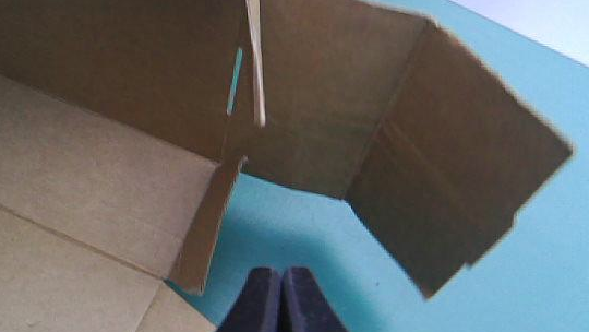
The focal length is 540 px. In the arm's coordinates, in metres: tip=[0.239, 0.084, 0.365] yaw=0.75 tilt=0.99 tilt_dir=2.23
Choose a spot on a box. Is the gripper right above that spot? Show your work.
Box: at (96, 123)
Spot straight below the gripper: below the picture
Gap right in the picture ≈ -0.120 m
Gap up in the picture ≈ 0.255 m
Picture right, in the arm's axes = (cos(yaw), sin(yaw)) = (cos(0.75), sin(0.75)) = (0.732, 0.682)
Picture up, in the arm's axes = (-sin(yaw), cos(yaw)) = (-0.682, 0.732)
Move = gap right * picture right + gap up * picture up = -0.120 * (0.732, 0.682) + 0.255 * (-0.682, 0.732) = (-0.262, 0.105) m
Goal = tip + move = (0.239, 0.084) + (-0.262, 0.105) = (-0.023, 0.189) m
Distance to move = sqrt((-0.262)^2 + 0.105^2) = 0.282 m
Lined up (within 0.02 m)? 0.282 >= 0.02, so no
